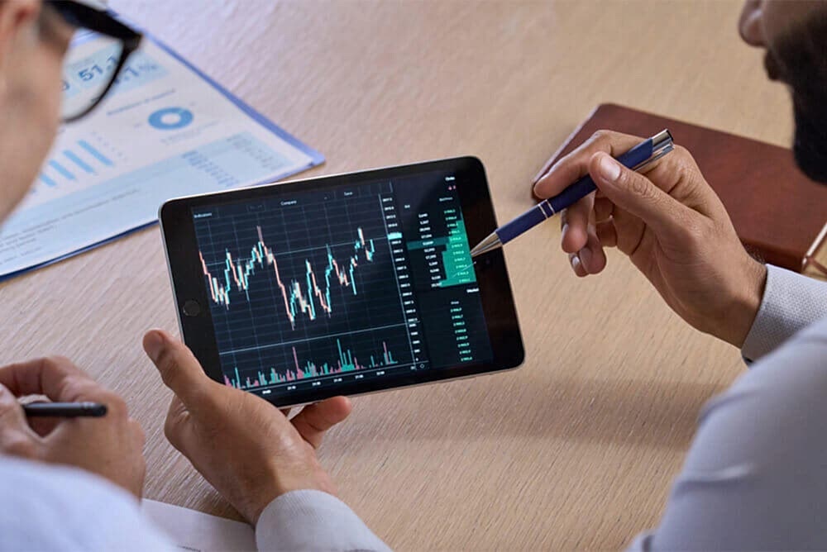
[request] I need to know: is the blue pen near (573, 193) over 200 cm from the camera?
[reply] No
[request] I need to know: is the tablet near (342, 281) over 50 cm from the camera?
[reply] Yes
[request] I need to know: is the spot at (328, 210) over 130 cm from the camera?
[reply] No
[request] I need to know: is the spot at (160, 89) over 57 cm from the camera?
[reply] Yes
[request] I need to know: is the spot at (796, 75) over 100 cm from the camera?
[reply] No
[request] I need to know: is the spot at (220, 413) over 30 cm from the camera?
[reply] Yes
